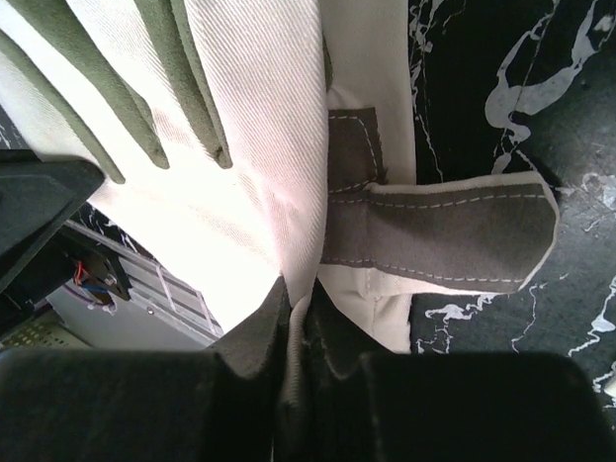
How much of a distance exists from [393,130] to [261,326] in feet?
0.30

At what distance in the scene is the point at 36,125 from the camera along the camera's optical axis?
14.4 cm

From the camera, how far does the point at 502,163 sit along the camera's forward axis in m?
0.13

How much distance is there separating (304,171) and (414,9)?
2.54 inches

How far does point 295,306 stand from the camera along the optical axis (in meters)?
0.11

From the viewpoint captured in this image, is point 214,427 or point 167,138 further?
point 167,138

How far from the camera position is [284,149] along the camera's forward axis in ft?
0.34

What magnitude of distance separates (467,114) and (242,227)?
0.283 ft

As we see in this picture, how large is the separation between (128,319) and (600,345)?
0.48 metres

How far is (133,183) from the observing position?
0.505 feet

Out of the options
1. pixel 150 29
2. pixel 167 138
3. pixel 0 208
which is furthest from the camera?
pixel 0 208

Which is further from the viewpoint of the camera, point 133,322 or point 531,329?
point 133,322

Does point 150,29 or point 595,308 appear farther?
point 595,308

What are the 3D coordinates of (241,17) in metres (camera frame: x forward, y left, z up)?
(0.084, 0.014, 0.047)

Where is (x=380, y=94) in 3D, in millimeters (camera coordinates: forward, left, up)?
(138, -26, 48)

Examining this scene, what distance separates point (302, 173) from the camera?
0.10 metres

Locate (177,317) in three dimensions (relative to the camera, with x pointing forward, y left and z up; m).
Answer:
(0.385, 0.130, -0.086)

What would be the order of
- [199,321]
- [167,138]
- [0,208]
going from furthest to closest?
[199,321]
[0,208]
[167,138]

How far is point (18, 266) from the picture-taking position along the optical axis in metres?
0.16

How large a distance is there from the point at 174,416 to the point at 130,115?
11.9 centimetres

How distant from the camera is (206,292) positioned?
19.6cm

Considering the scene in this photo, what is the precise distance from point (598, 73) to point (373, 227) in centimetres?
8.6

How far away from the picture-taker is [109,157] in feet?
0.49
